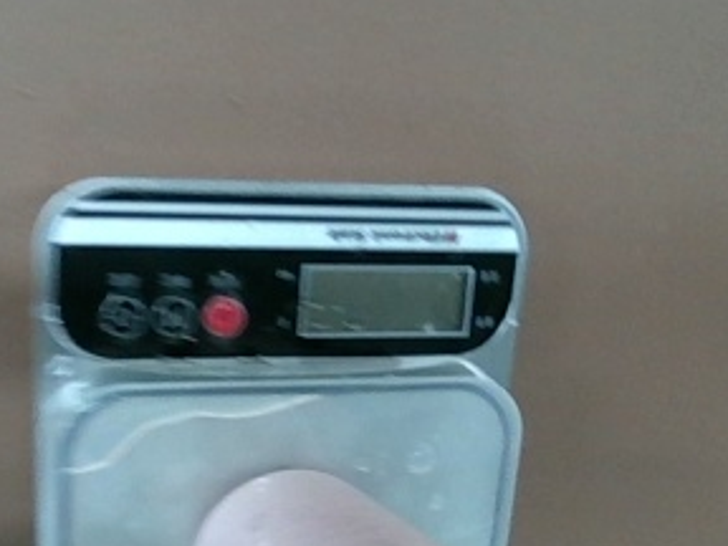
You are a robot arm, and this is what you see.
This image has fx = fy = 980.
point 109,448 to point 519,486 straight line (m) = 0.158
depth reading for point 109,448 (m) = 0.268
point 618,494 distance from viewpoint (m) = 0.376
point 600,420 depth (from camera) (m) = 0.366
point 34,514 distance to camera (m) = 0.294
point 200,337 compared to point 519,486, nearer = point 200,337
